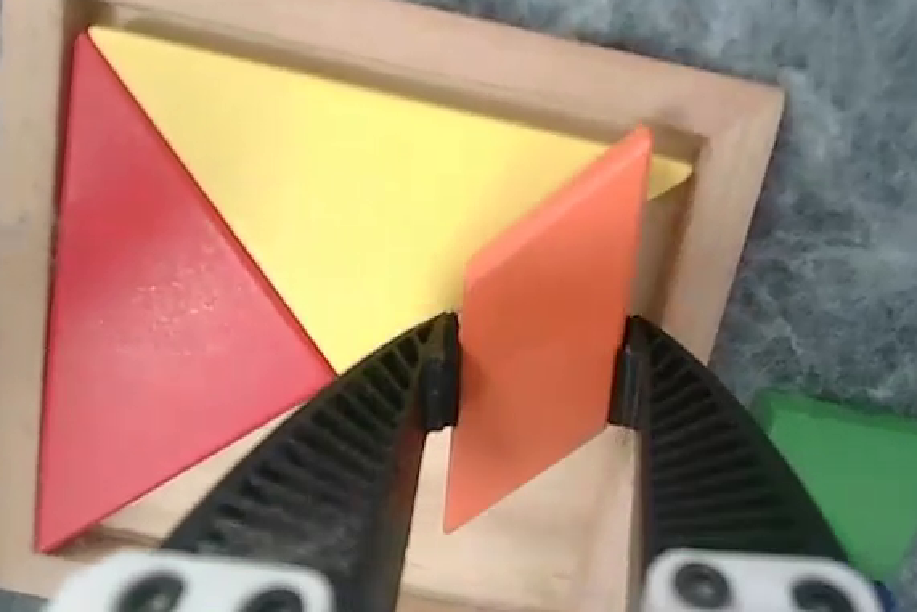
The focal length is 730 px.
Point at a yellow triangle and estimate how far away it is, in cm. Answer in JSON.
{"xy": [354, 180], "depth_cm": 12.3}
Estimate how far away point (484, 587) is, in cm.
14.8
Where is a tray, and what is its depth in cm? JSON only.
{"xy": [731, 204], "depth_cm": 12.0}
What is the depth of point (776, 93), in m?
0.116
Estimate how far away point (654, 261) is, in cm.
12.8
